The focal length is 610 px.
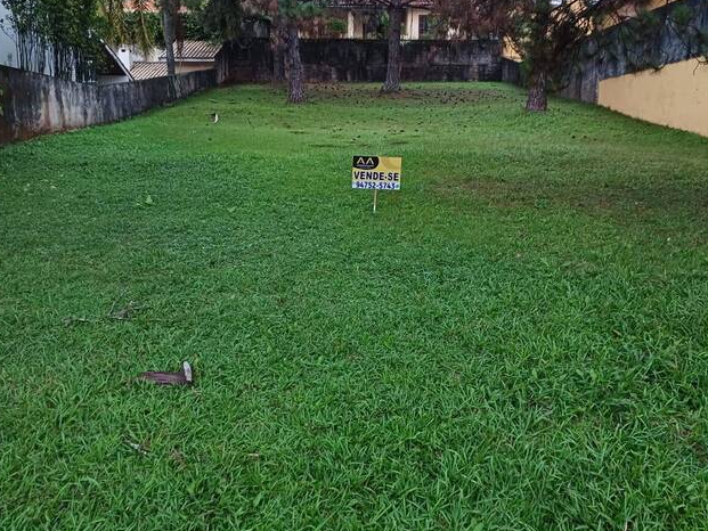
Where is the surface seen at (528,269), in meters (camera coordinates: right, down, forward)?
(1.07, 0.02, 3.77)

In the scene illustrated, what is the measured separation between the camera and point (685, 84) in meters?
10.5

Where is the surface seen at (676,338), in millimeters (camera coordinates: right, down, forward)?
(1450, 330, 2770)

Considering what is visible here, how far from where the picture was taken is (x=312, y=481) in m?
1.98

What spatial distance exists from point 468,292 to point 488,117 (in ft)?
36.3

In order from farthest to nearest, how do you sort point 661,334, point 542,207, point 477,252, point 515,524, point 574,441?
point 542,207 > point 477,252 > point 661,334 > point 574,441 > point 515,524

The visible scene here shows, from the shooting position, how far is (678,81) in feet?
35.1

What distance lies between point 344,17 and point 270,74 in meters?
4.92

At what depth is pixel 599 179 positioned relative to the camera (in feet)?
21.5

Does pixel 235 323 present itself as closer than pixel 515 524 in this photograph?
No

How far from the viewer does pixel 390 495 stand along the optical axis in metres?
1.94

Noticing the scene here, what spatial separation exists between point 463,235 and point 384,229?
0.60 meters

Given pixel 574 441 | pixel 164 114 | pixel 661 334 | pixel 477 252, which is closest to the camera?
pixel 574 441

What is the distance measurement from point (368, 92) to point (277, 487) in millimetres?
19461

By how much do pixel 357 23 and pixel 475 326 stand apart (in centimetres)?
2907

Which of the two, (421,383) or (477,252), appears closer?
(421,383)

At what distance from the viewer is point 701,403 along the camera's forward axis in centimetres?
235

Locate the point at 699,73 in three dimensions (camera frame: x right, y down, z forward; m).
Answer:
(5.60, -3.11, 9.97)

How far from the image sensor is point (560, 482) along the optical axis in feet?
6.49

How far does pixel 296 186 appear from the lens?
6364 millimetres

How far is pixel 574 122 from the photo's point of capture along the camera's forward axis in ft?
40.2

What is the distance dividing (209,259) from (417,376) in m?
1.98

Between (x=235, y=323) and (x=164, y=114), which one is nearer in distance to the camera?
(x=235, y=323)
